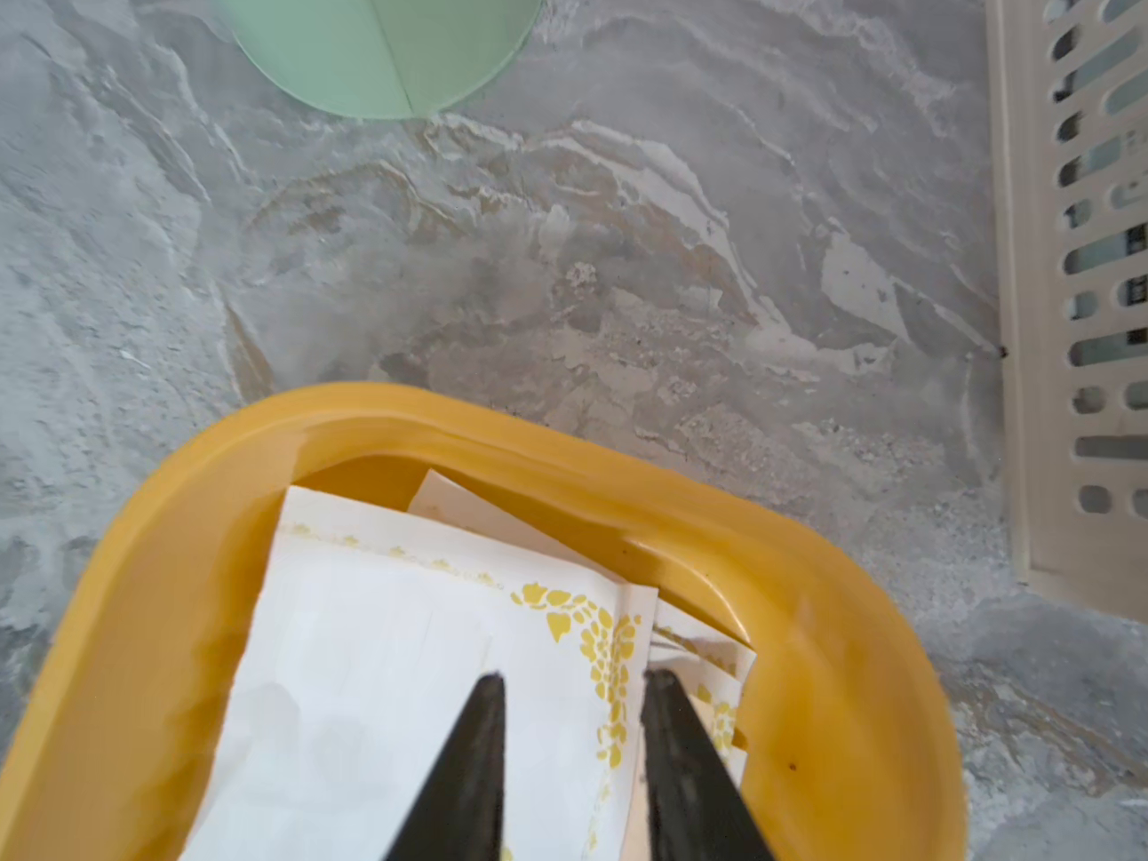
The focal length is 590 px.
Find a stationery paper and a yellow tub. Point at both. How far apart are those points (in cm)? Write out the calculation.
Stationery paper: pixel (399, 604), depth ≈ 14.2 cm
Yellow tub: pixel (156, 623), depth ≈ 11.8 cm
Offset in the image plane ≈ 4.1 cm
Depth offset = 14.2 − 11.8 = 2.4 cm
Distance = √(offset in the image plane² + depth offset²) = √(4.1² + 2.4²) = 4.8 cm
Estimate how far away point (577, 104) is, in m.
0.194
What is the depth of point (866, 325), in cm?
18.8
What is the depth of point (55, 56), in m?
0.189
